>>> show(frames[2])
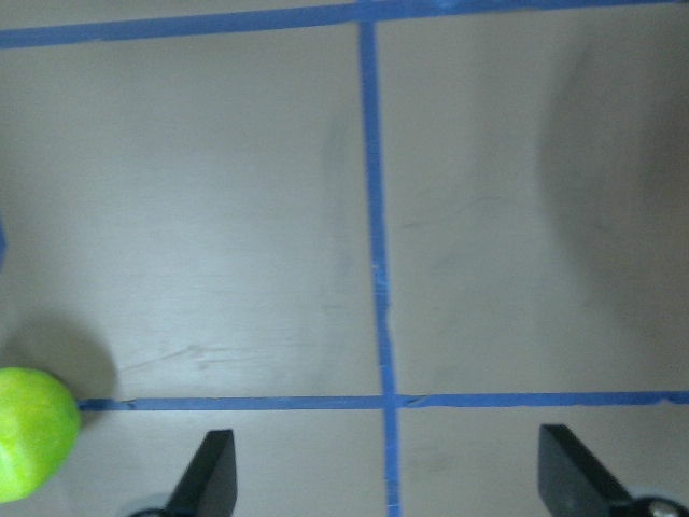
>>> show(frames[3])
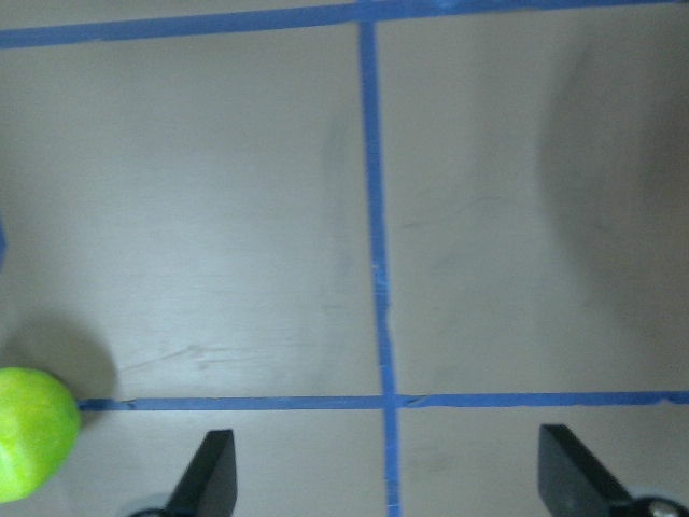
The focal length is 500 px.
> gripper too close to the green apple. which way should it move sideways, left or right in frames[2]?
Right.
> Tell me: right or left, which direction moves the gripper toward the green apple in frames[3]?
Left.
